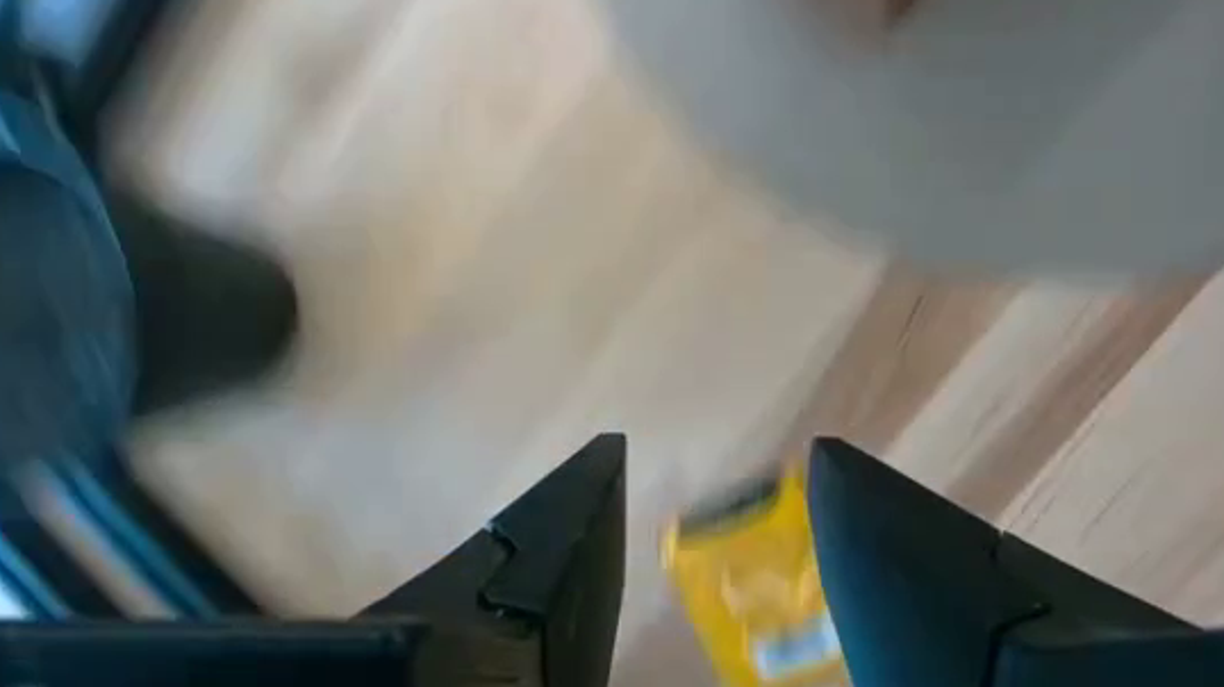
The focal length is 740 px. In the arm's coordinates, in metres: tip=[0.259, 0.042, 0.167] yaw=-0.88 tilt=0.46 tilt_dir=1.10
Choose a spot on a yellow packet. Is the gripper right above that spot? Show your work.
Yellow packet: at (761, 592)
Spot straight below the gripper: (780, 430)
Gap right in the image ~ -0.008 m
Gap up in the image ~ -0.060 m
Image right, in the arm's axes = (cos(yaw), sin(yaw)) = (cos(-0.88), sin(-0.88)) = (0.637, -0.771)
Image up, in the arm's axes = (-sin(yaw), cos(yaw)) = (0.771, 0.637)
Move = gap right * image right + gap up * image up = -0.008 * (0.637, -0.771) + (-0.060) * (0.771, 0.637) = (-0.051, -0.032) m
Target = tip + move = (0.259, 0.042) + (-0.051, -0.032) = (0.208, 0.010) m
Length of the move = sqrt((-0.051)**2 + (-0.032)**2) = 0.060 m
Lined up (within 0.02 m)? 0.060 >= 0.02, so no
